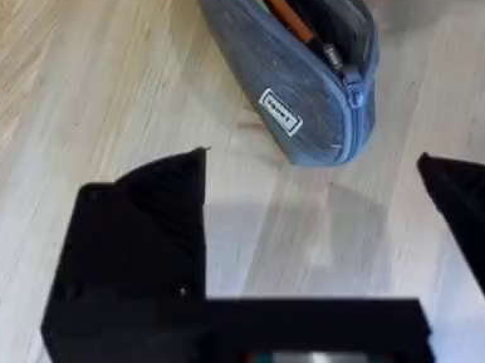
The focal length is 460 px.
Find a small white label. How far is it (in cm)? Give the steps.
Location: (272, 104)
Opposite edges: (262, 94), (298, 130)
Size in the image = sqrt((298 - 262)**2 + (130 - 94)**2) = 51 px
Real size ~ 3.9 cm
Depth = focal length * real size / size in the image = 460 * 3.9 / 51 = 35.2 cm
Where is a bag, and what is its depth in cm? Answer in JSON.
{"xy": [310, 98], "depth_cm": 31.7}
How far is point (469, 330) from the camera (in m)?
0.35
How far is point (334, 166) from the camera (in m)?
0.38
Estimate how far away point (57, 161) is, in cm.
39.0
